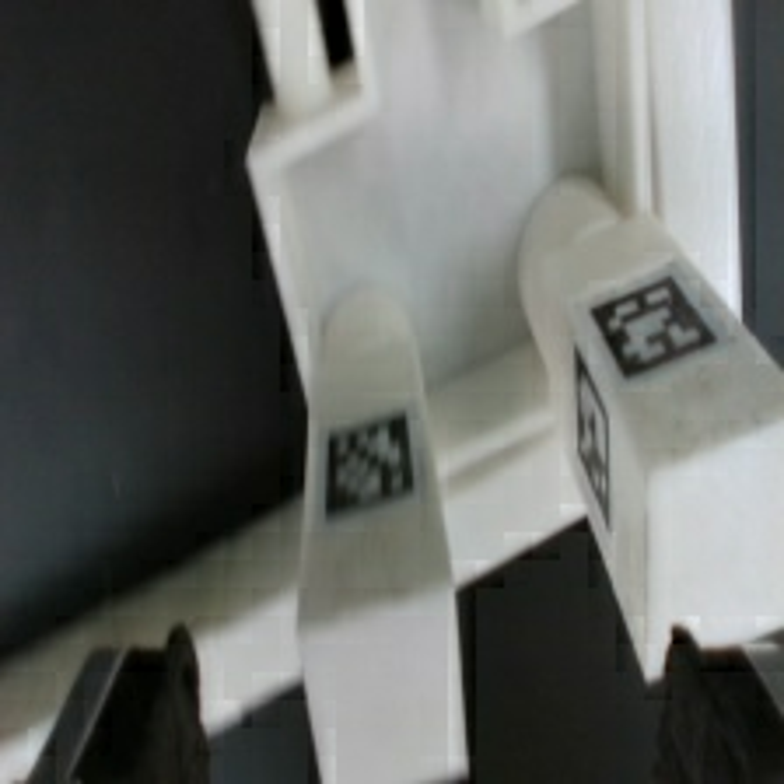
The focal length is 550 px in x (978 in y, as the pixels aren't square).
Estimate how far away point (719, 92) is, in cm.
14.4
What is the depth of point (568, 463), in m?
0.173
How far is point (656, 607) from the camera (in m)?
0.109
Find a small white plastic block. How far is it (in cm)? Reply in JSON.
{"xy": [376, 593], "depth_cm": 10.7}
